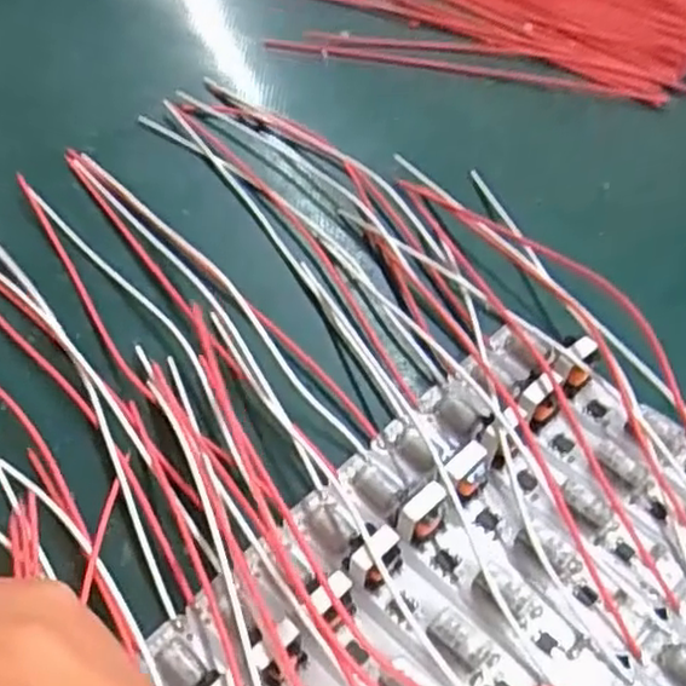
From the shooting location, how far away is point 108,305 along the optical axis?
0.757ft

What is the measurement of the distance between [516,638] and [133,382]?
112 millimetres

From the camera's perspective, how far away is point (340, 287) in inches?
9.29

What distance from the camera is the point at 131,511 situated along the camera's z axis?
18.7 centimetres

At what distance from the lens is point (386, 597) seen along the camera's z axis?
0.176 m

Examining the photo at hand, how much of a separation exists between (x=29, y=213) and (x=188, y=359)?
0.276 ft

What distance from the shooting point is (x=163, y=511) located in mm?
188

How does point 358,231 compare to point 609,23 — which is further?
point 609,23

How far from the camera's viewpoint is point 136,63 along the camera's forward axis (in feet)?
1.524

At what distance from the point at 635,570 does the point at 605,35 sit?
0.191 meters

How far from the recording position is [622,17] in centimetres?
29.1

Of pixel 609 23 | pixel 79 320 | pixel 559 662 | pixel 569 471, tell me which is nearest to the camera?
pixel 559 662

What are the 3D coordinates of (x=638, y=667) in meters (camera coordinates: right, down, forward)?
(0.062, 0.069, 0.169)

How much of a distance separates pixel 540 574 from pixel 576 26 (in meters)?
0.201

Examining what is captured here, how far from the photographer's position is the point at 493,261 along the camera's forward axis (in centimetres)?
23.7

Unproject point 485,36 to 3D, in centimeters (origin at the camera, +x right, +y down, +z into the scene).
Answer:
(5.0, -10.7, 30.0)

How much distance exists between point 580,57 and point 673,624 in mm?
196

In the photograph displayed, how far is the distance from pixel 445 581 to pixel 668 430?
6.7cm

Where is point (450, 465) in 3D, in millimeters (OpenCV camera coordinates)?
(24, 28, 184)

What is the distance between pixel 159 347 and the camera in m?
0.218

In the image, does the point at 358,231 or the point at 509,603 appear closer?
the point at 509,603

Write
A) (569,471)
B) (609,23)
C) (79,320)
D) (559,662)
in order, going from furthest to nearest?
(609,23), (79,320), (569,471), (559,662)
